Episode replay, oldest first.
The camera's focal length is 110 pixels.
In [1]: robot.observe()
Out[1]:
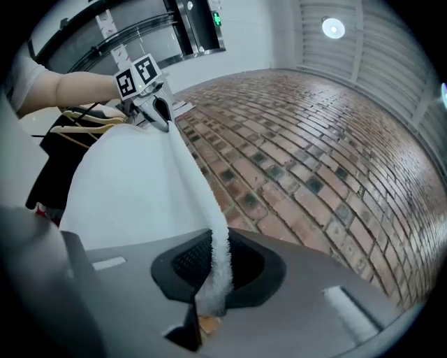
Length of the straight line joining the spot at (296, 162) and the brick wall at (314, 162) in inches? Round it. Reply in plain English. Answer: From the spot at (296, 162) to the brick wall at (314, 162) it is 3in.
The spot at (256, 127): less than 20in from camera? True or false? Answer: true
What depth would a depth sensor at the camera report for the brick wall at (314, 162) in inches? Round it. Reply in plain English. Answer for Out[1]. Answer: The brick wall at (314, 162) lies at roughly 11in from the camera.
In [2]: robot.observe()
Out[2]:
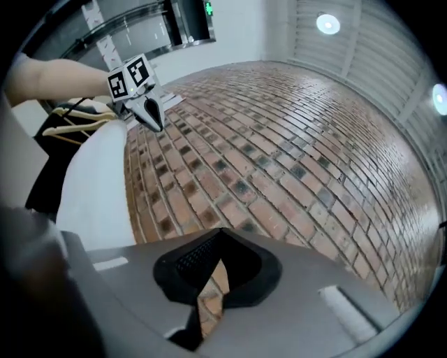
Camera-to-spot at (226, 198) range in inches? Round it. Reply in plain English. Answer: Seen from the camera, the spot at (226, 198) lies at a depth of 11in.
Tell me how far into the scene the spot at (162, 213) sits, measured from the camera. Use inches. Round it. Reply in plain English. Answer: By my estimate, the spot at (162, 213) is 12in from the camera.
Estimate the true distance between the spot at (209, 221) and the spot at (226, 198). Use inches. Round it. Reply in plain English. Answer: As the crow flies, the spot at (209, 221) to the spot at (226, 198) is 3in.
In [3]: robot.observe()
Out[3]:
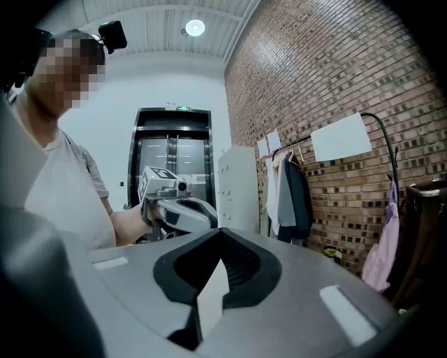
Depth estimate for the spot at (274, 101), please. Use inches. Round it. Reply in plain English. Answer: The camera is separated from the spot at (274, 101) by 49in.
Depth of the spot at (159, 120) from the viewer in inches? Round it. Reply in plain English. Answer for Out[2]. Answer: The range from the camera to the spot at (159, 120) is 10in.
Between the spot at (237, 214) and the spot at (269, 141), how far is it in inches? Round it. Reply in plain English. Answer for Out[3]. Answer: Between the spot at (269, 141) and the spot at (237, 214), the distance is 48in.
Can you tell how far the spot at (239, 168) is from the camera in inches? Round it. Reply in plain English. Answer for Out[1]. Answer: The camera sees the spot at (239, 168) at a depth of 13in.
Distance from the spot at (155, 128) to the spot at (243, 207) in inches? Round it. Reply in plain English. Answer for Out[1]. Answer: The straight-line distance between the spot at (243, 207) and the spot at (155, 128) is 12in.
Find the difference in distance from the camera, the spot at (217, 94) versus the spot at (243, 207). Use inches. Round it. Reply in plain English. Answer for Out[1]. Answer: The spot at (217, 94) sits deeper in the scene than the spot at (243, 207), by 23in.
